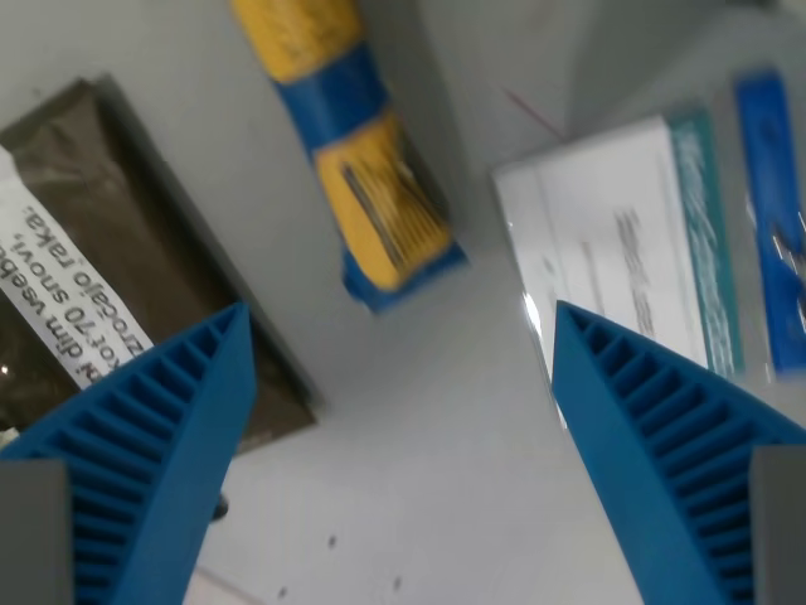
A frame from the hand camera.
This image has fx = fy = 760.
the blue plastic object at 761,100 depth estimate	0.25 metres
